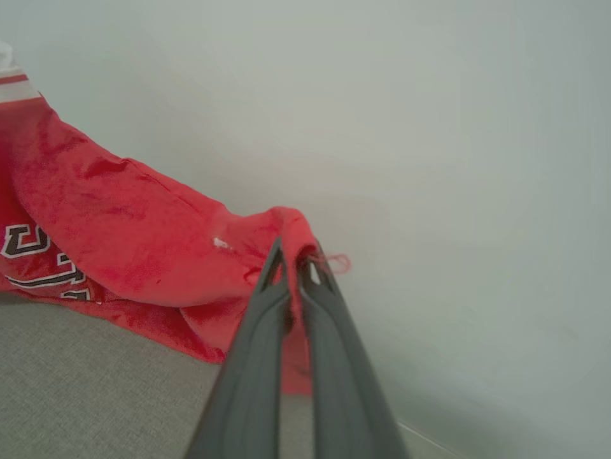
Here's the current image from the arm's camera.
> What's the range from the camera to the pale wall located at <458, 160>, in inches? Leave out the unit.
10.2
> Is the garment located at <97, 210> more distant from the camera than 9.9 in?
nope
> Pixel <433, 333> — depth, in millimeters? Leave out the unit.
379
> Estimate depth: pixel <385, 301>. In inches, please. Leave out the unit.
15.0
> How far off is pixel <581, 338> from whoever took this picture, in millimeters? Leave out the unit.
307
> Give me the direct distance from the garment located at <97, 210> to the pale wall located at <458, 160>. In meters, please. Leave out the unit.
0.268
